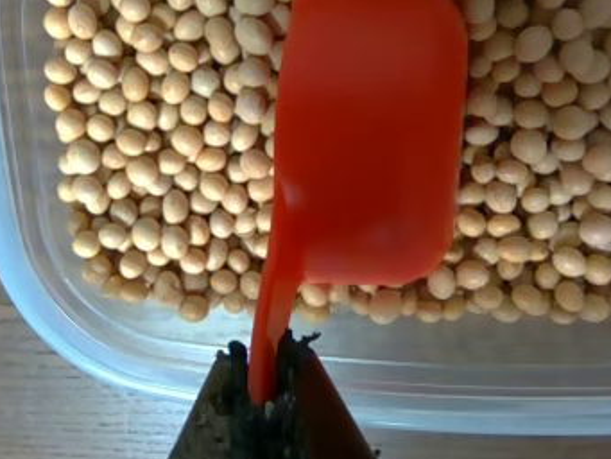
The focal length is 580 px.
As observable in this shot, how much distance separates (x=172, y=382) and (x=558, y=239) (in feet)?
0.292

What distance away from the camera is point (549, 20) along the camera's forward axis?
0.114m

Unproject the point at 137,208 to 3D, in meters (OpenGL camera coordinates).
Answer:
(-0.037, 0.005, -0.125)

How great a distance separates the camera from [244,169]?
123 mm

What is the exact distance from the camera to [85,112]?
0.117 m

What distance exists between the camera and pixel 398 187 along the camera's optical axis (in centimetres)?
10.2

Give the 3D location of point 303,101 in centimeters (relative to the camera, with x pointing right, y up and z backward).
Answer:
(0.0, 2.2, -10.0)

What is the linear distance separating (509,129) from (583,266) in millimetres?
34

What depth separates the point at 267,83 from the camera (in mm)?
117

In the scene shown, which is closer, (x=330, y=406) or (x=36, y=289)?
(x=330, y=406)

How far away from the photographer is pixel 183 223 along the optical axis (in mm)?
128

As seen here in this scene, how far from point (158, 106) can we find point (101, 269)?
38 mm

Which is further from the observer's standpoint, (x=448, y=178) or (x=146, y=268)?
(x=146, y=268)

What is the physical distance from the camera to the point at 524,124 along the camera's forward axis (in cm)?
12.1

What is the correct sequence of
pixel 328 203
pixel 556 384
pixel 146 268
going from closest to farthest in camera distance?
pixel 328 203 < pixel 146 268 < pixel 556 384

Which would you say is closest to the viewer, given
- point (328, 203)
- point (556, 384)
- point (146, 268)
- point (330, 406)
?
point (330, 406)

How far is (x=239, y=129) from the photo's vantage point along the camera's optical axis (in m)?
0.120

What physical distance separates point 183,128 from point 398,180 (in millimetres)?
47

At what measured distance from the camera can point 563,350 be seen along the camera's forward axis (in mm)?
190

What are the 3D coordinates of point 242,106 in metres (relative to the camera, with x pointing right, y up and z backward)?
(-0.013, 0.025, -0.118)

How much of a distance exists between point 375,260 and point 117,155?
2.27 inches

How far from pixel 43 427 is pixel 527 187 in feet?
0.642

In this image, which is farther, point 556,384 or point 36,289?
point 556,384
